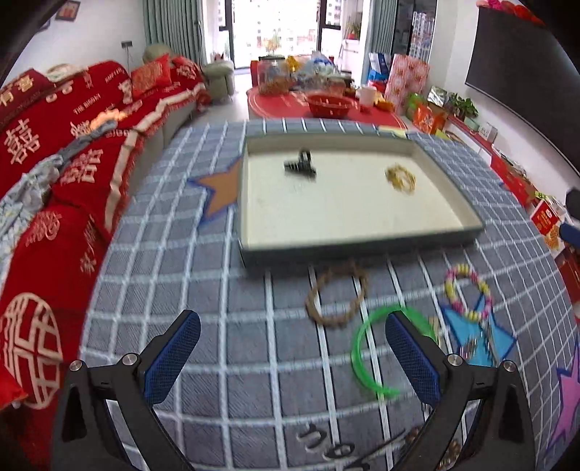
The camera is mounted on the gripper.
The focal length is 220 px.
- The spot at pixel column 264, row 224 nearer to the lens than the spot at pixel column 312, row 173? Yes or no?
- Yes
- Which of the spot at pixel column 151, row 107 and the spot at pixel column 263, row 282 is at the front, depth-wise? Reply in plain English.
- That's the spot at pixel column 263, row 282.
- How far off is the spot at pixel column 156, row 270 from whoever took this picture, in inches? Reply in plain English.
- Somewhere near 8 inches.
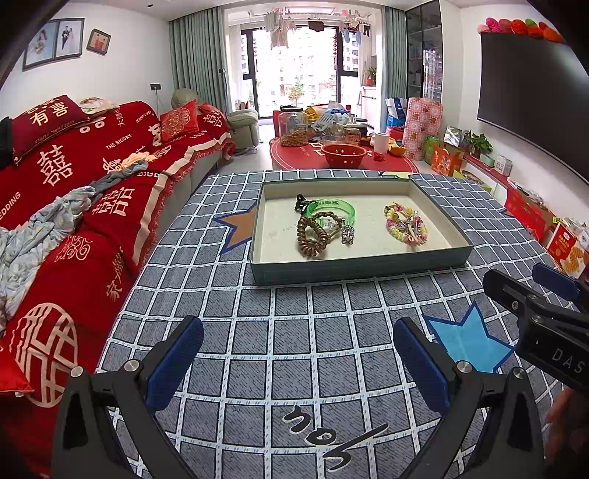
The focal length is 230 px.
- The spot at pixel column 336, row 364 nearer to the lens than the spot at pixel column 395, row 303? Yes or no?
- Yes
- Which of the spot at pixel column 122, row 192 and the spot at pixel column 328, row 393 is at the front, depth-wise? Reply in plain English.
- That's the spot at pixel column 328, row 393.
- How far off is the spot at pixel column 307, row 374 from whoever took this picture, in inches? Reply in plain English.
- Somewhere near 7 inches.
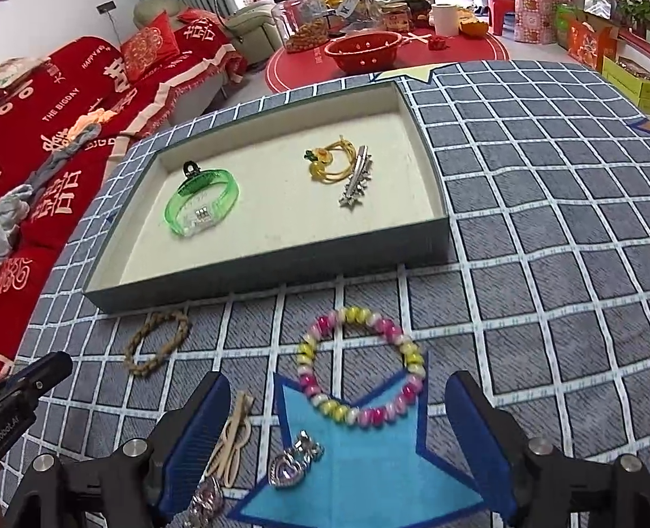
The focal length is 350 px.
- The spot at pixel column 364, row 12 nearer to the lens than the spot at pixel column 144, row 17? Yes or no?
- Yes
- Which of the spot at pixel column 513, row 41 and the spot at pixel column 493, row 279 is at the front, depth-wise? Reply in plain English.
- That's the spot at pixel column 493, row 279.
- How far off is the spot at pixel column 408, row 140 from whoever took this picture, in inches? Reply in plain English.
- Somewhere near 12 inches.
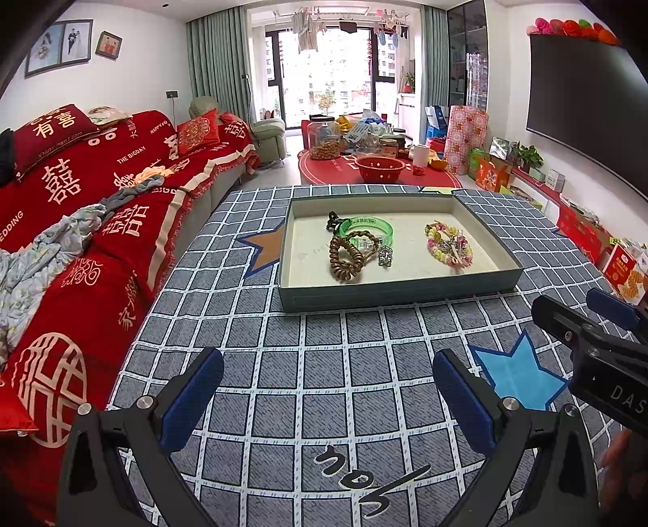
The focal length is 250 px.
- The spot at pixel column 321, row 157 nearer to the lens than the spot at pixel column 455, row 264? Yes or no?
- No
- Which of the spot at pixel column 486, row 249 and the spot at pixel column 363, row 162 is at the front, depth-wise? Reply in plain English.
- That's the spot at pixel column 486, row 249.
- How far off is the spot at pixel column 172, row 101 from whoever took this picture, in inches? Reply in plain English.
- Somewhere near 75 inches.
